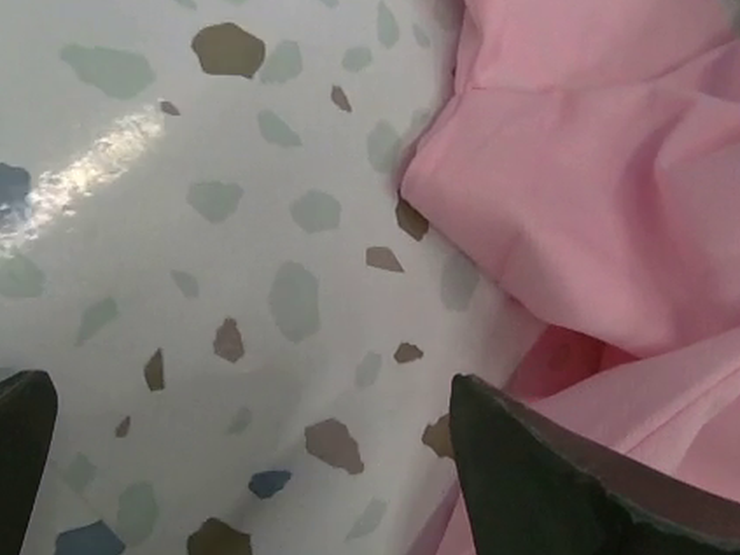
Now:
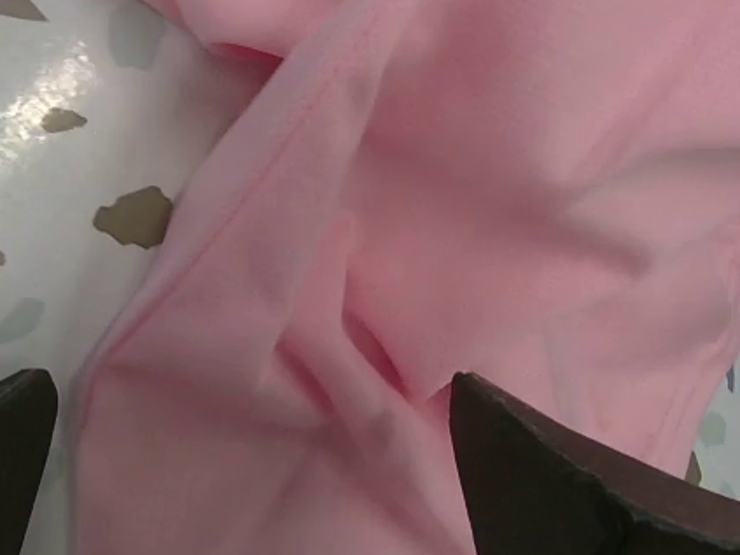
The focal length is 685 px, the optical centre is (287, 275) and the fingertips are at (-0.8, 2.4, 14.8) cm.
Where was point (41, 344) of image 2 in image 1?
[382, 537]
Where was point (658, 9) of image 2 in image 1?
out of view
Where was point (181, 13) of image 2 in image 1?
[504, 277]
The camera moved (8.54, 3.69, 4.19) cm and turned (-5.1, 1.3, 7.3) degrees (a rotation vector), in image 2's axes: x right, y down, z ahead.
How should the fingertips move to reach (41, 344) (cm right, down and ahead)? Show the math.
Match in image 1: (382, 537)
Lens distortion: small
With the camera's turn undone = (382, 537) rotated by (5.1, -1.3, -7.3) degrees = (391, 456)
Shift in x = 391 − 41 = 350 px
Pixels from centre = 391 − 287 = 104 px
Depth = (focal length × move right − pixels from centre × move ahead) / shift = (685 × 8.54 − 104 × 4.19) / 350 = (5849.9 − 435.76) / 350 = 5414.14 / 350 = 15.5 cm
Right of the camera = (x − centre x) × depth / focal length = (41 − 287) × 15.5 / 685 = -5.6 cm
Down from the camera = (y − centre y) × depth / focal length = (344 − 275) × 15.5 / 685 = 1.6 cm
From the fingertips = (right, down, depth) − fingertips = (-5.6, 1.6, 15.5) − (-0.8, 2.4, 14.8) = (-4.8, -0.8, 0.7) cm
Would closing now pinch that exact spot? maybe
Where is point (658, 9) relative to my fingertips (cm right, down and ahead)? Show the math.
Match in image 1: out of view, so can't triangulate
Depth by eye ≈ 12.8 cm
Right of the camera = (x − centre x) × depth / focal length = (658 − 287) × 12.8 / 685 = 6.9 cm
Down from the camera = (y − centre y) × depth / focal length = (9 − 275) × 12.8 / 685 = -5.0 cm
From the fingertips = (right, down, depth) − fingertips = (6.9, -5.0, 12.8) − (-0.8, 2.4, 14.8) = (7.7, -7.4, -2.0) cm
Would closing now pinch that exact spot? no
